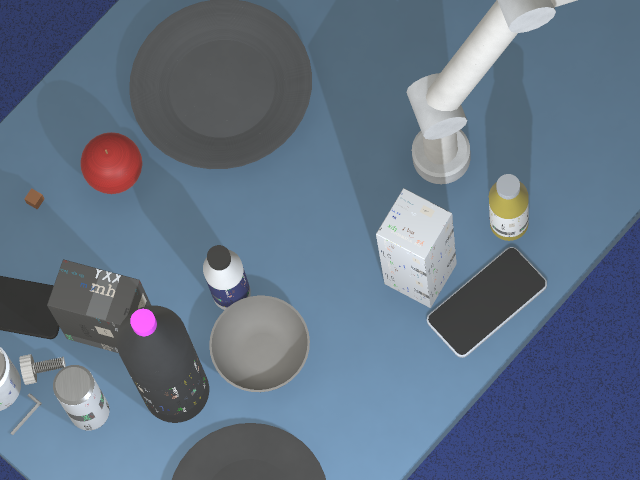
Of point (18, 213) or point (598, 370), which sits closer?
point (18, 213)

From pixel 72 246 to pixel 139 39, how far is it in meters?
0.311

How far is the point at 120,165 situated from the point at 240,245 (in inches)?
7.58

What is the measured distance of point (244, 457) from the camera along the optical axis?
338.8 centimetres

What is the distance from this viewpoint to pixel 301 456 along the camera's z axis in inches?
132.78

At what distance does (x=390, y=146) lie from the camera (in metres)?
3.518

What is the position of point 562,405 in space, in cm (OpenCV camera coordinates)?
(37.4, 25.5, 402.6)

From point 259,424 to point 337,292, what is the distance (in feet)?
0.689

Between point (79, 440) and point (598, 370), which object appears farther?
point (598, 370)

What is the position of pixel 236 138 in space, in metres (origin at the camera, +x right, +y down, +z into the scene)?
(-0.113, -0.137, 3.533)

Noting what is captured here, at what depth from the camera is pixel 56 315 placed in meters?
3.359

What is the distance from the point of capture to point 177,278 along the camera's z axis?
137.03 inches

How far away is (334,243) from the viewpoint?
11.415 feet

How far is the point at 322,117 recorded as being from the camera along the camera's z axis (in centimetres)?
354.0

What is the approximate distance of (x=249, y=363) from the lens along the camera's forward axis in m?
3.430

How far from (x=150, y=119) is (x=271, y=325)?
0.337m
